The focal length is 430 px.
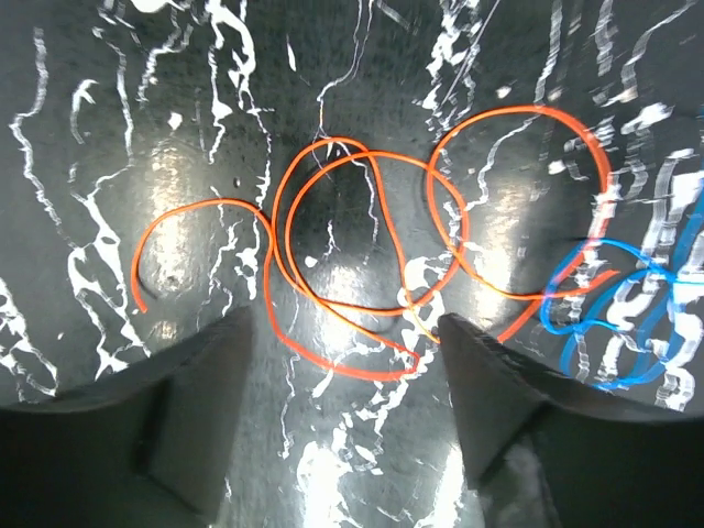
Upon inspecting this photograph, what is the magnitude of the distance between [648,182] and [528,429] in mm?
213

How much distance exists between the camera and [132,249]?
0.675 ft

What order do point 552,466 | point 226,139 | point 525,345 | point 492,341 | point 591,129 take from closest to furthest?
point 552,466 < point 492,341 < point 226,139 < point 591,129 < point 525,345

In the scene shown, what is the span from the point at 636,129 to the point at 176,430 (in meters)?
0.252

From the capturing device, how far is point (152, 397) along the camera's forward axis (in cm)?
7.2

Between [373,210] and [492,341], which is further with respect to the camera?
[373,210]

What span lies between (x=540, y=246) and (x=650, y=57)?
0.349ft

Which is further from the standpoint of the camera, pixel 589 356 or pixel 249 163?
pixel 589 356

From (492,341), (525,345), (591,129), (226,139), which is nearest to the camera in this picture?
(492,341)

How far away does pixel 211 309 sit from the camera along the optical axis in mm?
220

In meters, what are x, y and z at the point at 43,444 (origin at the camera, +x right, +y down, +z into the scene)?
(-0.034, 0.020, 0.047)

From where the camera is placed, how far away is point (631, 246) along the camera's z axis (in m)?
0.241

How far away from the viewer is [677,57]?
214 millimetres

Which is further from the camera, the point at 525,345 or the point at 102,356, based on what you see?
the point at 525,345

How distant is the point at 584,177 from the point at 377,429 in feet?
0.599

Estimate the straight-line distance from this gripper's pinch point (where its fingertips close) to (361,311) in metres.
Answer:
0.082

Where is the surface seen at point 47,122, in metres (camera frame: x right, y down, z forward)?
(-0.134, -0.064, 0.185)

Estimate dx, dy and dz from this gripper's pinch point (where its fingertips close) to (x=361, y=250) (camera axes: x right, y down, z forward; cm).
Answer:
(0.6, -2.8, 7.2)

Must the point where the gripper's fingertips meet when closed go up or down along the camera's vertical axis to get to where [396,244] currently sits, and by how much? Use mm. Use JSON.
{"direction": "up", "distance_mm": 31}

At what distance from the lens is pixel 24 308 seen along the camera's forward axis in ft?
0.680

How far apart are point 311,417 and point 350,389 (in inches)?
1.09

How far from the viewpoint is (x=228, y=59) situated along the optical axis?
0.615 ft

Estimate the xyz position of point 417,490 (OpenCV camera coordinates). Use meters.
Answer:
(0.041, 0.142, 0.273)

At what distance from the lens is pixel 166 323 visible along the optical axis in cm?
21.9

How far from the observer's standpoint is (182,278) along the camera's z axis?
8.39 inches

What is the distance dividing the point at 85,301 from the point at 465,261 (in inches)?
7.68

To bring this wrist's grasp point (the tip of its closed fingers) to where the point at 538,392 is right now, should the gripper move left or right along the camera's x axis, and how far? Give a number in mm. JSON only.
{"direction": "right", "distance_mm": 37}
